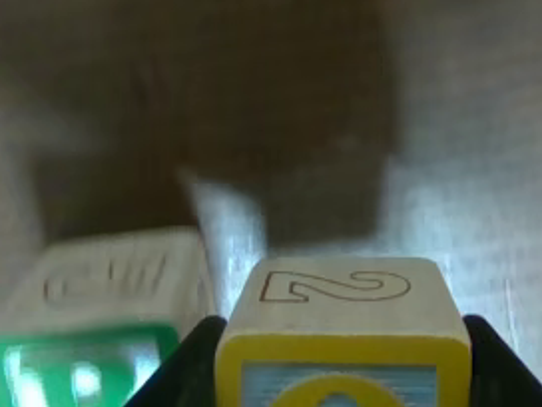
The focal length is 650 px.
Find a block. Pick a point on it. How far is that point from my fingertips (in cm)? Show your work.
Where the fingertips would meet: at (323, 357), depth ~ 9.5 cm
Block: at (345, 348), depth ~ 7.2 cm
Forward = object depth - fingertip depth = 7.2 - 9.5 = -2.3 cm
Right of the fingertips ~ 0.3 cm
Down from the fingertips ~ -0.9 cm
Straight-line distance = sqrt(forward**2 + right**2 + down**2) = sqrt((-2.3)**2 + 0.3**2 + (-0.9)**2) = 2.5 cm
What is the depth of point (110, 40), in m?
0.112
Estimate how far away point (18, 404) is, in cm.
9.6
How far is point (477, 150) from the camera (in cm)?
12.2
